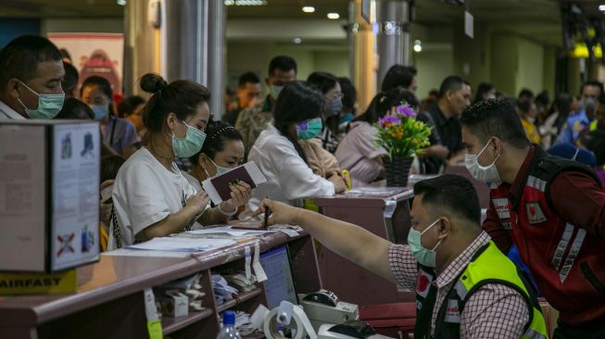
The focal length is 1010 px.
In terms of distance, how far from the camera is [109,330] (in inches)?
119

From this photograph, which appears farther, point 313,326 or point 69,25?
point 69,25

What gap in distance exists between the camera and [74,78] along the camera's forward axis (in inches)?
278

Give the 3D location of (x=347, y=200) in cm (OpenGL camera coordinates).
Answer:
(25, -17, -561)

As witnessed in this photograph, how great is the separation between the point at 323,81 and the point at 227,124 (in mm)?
2595

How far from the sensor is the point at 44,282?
2646mm

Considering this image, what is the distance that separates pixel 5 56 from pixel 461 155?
16.6 feet

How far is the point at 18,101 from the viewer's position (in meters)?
4.21

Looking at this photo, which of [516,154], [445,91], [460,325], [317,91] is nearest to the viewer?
[460,325]

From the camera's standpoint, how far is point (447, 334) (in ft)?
11.5

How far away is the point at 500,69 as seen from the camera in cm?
2731

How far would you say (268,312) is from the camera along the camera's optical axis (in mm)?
3705

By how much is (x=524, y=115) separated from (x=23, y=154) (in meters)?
13.0

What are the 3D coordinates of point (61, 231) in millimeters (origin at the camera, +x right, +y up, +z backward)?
(-625, -160, -2611)

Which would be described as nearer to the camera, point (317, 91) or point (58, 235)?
point (58, 235)

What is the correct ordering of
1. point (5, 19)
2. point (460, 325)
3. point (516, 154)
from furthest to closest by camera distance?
point (5, 19)
point (516, 154)
point (460, 325)

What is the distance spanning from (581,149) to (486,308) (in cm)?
338

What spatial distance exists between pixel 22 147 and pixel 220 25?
17.8 feet

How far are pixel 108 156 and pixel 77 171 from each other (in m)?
2.92

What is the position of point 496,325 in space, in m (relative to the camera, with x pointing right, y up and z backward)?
(0.65, -0.52, -3.37)

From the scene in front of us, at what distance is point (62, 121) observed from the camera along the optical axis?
2.60m

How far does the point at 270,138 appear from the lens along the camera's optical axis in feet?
17.8

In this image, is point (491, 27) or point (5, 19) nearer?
point (5, 19)
